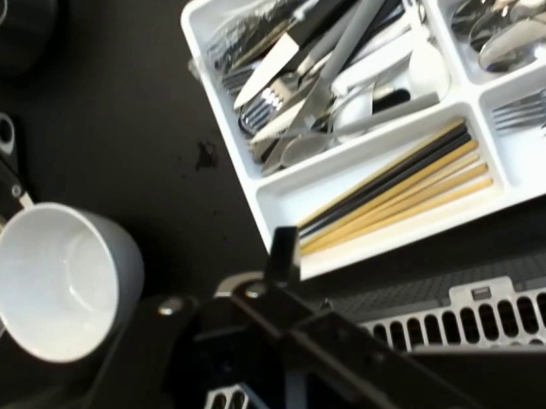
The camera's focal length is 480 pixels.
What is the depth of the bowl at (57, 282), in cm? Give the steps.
Physical span: about 16.4 cm
Opposite edges: (40, 360), (86, 210)
Span in pixels = sqrt((86 - 40)^2 + (360 - 210)^2) = 157 px
Depth = focal length * physical span / span in pixels = 480 * 16.4 / 157 = 50.1 cm
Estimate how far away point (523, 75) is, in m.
0.391
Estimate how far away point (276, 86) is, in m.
0.455
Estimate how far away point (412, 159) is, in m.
0.446
